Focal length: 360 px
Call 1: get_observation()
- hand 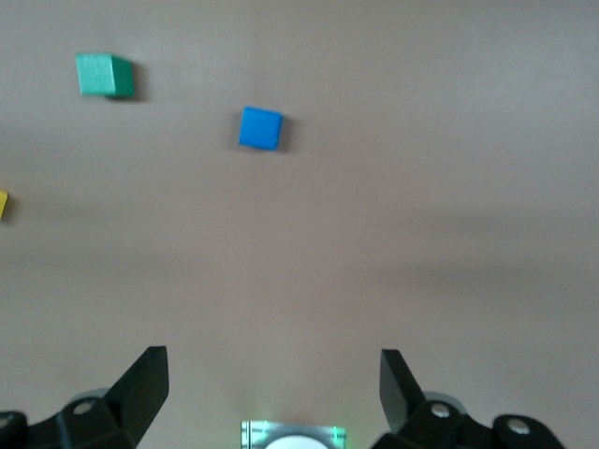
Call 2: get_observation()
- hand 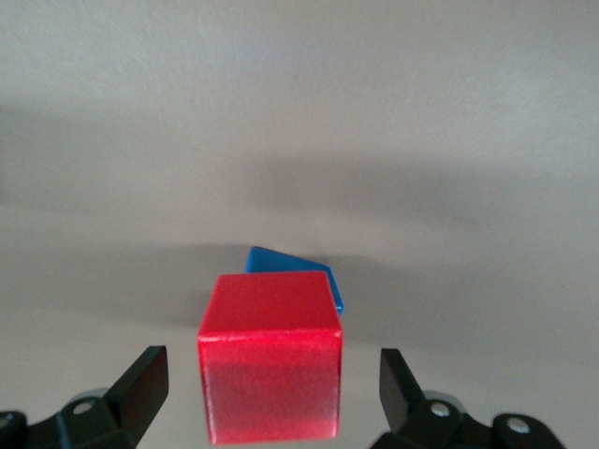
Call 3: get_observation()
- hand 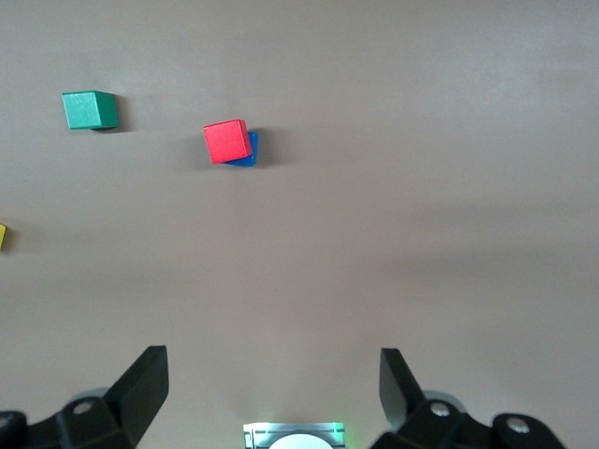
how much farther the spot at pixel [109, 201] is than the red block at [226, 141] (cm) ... 11.3
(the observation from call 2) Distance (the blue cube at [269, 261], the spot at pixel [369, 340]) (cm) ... 8.8
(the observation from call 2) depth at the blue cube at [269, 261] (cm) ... 20.8
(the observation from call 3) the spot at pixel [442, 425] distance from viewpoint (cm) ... 9.8
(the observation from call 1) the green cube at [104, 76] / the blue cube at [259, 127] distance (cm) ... 21.0
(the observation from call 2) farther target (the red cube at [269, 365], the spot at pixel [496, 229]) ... spot at pixel [496, 229]
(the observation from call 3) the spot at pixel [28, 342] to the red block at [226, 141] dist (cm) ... 54.7
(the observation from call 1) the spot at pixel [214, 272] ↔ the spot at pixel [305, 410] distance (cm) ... 30.5
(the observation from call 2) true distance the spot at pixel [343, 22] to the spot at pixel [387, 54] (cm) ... 2.7
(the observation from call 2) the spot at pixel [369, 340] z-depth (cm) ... 23.7
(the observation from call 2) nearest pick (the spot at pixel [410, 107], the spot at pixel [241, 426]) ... spot at pixel [241, 426]
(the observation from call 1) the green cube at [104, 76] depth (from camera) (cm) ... 46.3
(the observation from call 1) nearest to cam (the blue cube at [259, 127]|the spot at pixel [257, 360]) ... blue cube at [259, 127]
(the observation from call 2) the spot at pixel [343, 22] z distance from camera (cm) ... 18.1
